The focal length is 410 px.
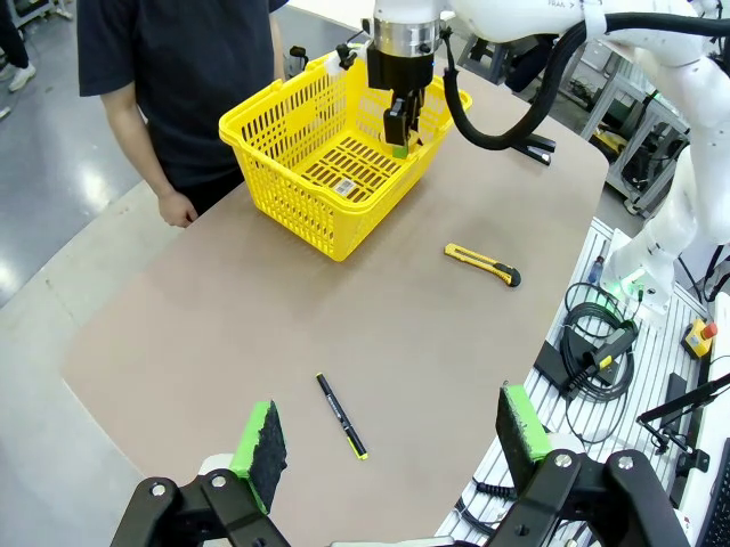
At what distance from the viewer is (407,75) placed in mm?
499

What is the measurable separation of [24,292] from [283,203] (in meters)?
1.65

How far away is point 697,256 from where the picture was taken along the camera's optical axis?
1.78 m

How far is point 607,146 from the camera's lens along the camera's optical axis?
6.968ft

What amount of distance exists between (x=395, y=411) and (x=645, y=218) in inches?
94.13

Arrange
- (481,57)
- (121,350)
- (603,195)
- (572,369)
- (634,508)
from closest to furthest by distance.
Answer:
(634,508) → (121,350) → (572,369) → (603,195) → (481,57)

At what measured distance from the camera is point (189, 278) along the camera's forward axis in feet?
2.02

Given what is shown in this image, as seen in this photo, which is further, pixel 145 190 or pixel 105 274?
pixel 145 190

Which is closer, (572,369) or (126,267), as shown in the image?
(572,369)

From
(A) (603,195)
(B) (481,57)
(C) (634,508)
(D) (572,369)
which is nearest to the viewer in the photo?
(C) (634,508)

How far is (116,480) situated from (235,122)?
1.32 m

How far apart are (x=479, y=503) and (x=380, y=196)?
53.8 centimetres

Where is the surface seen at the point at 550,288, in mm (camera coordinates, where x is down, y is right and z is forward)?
(22, 342, 703)

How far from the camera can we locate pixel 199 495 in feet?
0.30

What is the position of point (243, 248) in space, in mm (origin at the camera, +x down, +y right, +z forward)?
(-46, -195, 655)

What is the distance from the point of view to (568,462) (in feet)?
0.28

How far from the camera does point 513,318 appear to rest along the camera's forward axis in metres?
0.66

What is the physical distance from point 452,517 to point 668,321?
781mm

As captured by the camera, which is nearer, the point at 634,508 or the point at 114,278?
the point at 634,508

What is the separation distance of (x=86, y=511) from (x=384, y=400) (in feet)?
4.34

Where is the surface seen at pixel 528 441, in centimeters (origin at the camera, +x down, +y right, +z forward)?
(4.5, 4.5, 10.0)

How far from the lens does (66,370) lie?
50.9cm

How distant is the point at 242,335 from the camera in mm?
584
